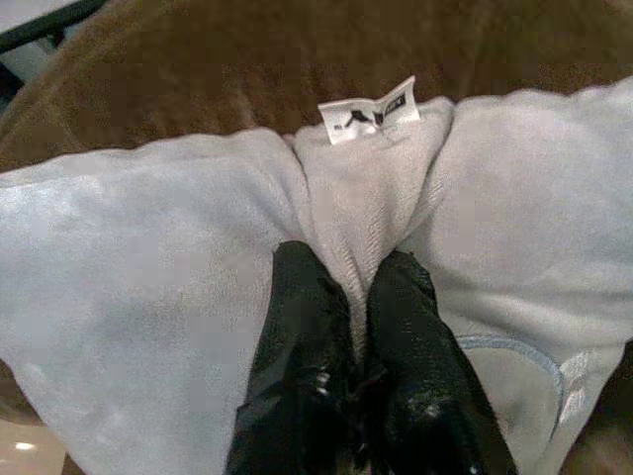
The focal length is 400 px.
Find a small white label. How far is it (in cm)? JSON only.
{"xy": [371, 111], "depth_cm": 13.7}
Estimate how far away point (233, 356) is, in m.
0.101
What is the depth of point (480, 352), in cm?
10.8
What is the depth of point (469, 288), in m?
0.105
